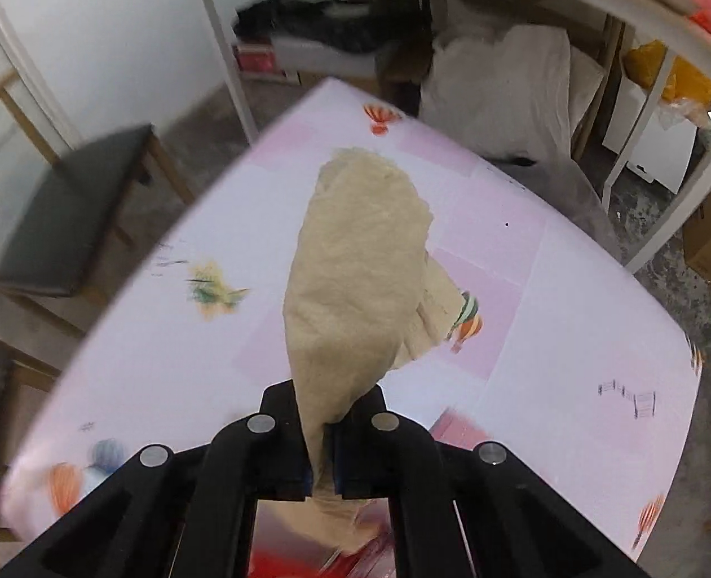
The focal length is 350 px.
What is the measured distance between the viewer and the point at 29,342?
82.6 cm

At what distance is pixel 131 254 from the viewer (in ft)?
3.07

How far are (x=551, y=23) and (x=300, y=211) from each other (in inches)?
45.98

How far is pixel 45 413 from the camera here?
257 mm

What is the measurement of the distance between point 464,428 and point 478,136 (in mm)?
963

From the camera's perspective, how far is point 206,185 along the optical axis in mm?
1023

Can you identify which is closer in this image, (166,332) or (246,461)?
(246,461)

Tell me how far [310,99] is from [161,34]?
1096 mm

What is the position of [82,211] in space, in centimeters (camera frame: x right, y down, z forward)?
(-49.1, -13.7, 47.6)

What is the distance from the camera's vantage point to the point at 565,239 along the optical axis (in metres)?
0.33

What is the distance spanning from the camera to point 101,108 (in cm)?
92.2

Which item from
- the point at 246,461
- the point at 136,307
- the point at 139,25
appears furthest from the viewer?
the point at 139,25

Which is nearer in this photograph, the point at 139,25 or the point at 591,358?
the point at 591,358

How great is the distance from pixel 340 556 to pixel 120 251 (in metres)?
1.10

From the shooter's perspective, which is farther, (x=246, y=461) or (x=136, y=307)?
(x=136, y=307)

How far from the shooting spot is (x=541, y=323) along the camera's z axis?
0.965 feet

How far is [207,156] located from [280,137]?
0.84 meters

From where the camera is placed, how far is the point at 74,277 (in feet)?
1.35

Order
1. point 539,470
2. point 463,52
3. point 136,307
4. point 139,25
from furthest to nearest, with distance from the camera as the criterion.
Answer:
point 139,25 > point 463,52 > point 136,307 > point 539,470

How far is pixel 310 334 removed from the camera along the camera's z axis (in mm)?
84

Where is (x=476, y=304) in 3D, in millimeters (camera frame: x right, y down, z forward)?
(112, 15, 308)

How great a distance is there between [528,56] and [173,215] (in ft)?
3.94

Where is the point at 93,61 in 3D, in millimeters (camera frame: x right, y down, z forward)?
(-924, -820, 777)
